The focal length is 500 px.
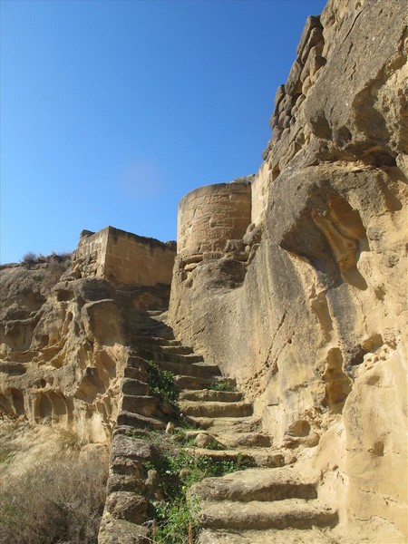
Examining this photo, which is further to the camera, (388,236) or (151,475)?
(151,475)

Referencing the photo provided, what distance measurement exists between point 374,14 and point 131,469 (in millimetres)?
3998

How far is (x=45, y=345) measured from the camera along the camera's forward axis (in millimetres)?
9578

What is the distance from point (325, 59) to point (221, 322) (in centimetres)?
397

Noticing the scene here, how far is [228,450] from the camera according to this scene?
16.4ft

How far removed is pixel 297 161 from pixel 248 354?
2.87 metres

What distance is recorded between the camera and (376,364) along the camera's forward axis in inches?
146

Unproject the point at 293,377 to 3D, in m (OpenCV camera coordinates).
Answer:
(0.89, 1.06, 4.96)

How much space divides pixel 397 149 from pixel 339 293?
1380mm

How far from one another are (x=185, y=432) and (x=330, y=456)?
5.64 feet

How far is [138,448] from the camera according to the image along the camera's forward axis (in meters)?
4.66

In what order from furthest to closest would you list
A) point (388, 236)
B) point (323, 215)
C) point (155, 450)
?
point (155, 450)
point (323, 215)
point (388, 236)

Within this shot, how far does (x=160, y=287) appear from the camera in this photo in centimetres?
1210

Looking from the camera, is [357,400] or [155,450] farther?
[155,450]

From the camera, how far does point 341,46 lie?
3.64 m

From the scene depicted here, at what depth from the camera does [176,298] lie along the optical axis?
31.3 ft

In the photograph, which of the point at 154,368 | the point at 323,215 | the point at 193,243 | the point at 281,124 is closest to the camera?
the point at 323,215

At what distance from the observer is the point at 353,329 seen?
13.1 ft

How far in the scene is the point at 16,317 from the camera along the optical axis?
36.2ft

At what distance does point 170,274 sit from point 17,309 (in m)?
3.73

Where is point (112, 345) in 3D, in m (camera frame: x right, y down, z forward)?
(-1.29, 1.05, 7.03)

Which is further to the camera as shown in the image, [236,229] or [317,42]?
[236,229]

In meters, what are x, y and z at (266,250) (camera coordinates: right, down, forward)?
(0.74, -0.25, 5.89)
